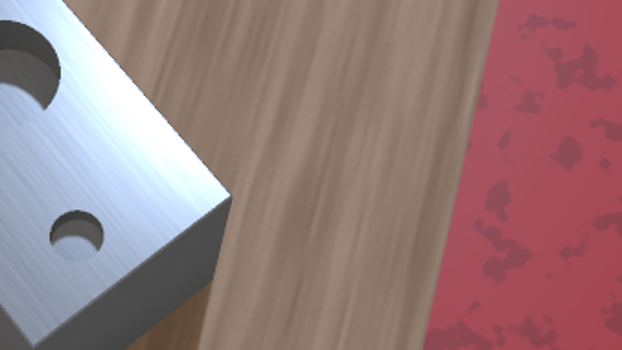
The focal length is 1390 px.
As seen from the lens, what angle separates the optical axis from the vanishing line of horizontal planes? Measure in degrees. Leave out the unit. 68
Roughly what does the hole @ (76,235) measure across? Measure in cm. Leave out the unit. 1.2
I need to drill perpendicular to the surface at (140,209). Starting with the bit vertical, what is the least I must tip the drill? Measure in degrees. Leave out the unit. 0
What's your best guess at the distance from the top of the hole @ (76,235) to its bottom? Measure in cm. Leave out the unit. 0.6
